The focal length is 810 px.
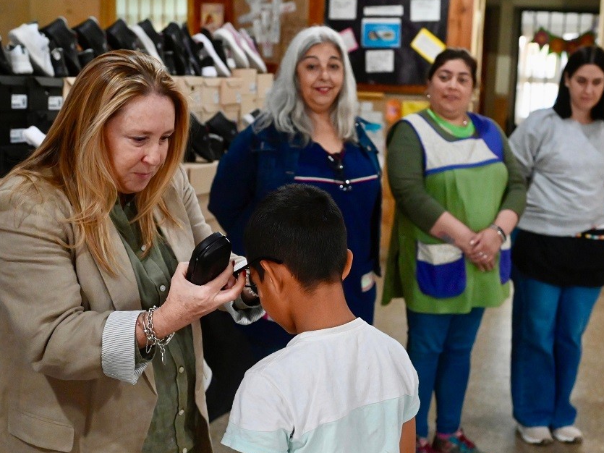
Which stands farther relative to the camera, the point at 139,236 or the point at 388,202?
the point at 388,202

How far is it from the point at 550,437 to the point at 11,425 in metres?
2.56

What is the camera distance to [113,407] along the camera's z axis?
1.45m

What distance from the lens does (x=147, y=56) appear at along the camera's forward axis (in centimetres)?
150

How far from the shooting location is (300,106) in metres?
2.60

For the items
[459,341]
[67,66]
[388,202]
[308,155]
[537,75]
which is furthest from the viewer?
[537,75]

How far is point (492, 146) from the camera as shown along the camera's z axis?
9.72 ft

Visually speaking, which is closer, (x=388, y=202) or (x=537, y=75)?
(x=388, y=202)

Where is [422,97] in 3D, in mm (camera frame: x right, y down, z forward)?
(942, -1008, 6330)

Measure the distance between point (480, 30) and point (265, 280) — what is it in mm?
5539

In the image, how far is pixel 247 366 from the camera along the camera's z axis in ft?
11.5

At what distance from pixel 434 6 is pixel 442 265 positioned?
12.5ft

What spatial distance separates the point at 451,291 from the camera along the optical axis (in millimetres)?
2881

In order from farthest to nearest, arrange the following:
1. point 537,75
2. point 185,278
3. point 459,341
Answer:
1. point 537,75
2. point 459,341
3. point 185,278

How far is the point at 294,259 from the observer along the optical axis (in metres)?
1.32

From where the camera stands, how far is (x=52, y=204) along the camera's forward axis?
1.39 meters

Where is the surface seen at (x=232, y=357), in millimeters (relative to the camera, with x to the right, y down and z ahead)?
(-294, 553, 3417)

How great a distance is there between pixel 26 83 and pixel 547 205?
2195 mm

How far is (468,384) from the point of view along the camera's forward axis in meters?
4.05

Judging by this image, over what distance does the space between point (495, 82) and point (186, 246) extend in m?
7.05

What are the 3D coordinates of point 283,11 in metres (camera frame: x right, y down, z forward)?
(-0.15, -1.68, 6.32)

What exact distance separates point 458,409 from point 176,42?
243cm

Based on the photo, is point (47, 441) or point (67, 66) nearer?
point (47, 441)
